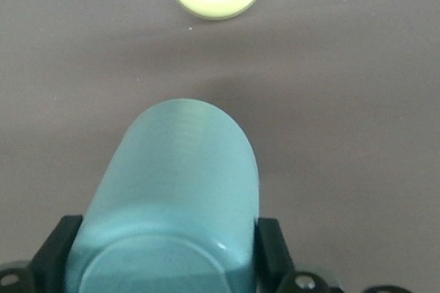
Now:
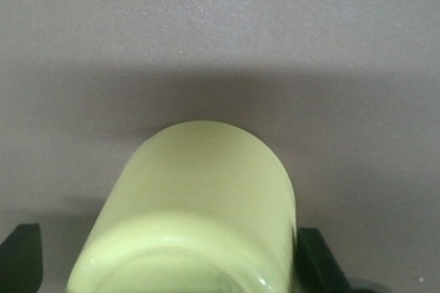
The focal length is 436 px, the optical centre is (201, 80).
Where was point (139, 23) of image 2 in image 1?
out of view
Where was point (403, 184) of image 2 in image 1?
out of view
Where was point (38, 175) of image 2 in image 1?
out of view
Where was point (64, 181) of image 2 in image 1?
out of view
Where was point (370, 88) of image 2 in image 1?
out of view
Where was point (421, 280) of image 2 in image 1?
out of view
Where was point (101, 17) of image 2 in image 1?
out of view
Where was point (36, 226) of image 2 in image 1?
on the gripper
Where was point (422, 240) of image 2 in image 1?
out of view
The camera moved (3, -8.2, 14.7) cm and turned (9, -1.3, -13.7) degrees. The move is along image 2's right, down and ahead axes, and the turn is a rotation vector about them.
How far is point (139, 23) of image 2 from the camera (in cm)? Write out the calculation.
In image 1: out of view, so can't triangulate
Depth ≈ 17.8 cm
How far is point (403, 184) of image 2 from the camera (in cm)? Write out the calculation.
In image 1: out of view, so can't triangulate
Depth ≈ 17.3 cm
